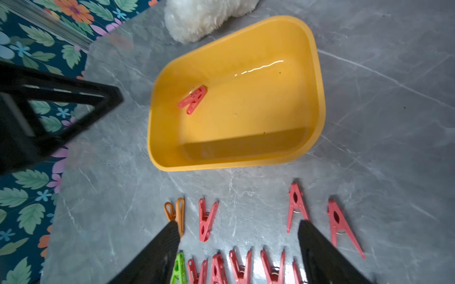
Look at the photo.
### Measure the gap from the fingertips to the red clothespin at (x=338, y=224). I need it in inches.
Roughly 5.6 inches.

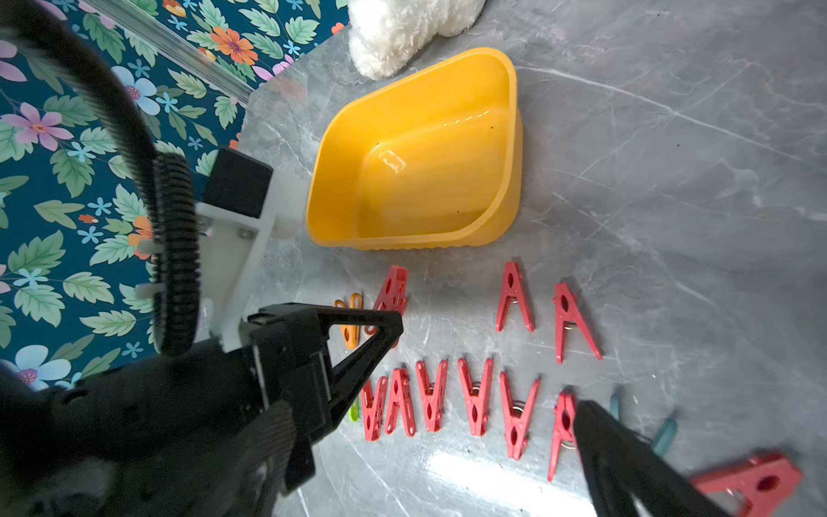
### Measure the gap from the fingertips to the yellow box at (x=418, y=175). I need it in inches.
Roughly 11.0 inches.

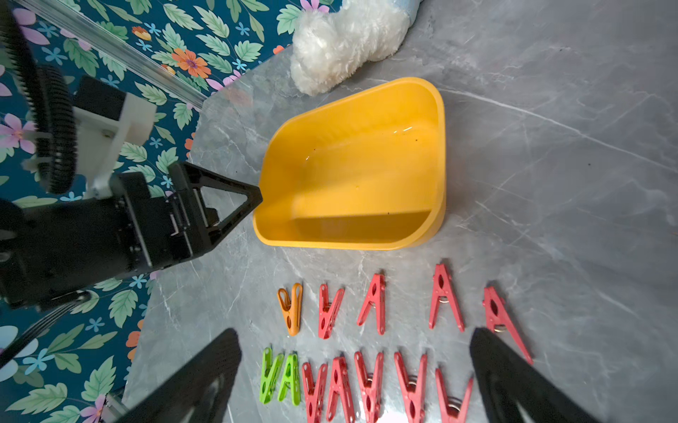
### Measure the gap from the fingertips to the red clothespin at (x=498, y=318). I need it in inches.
Roughly 6.3 inches.

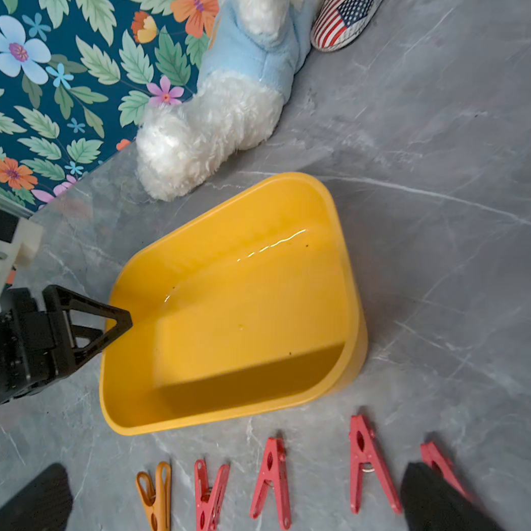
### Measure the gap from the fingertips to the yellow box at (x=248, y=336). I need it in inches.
Roughly 8.5 inches.

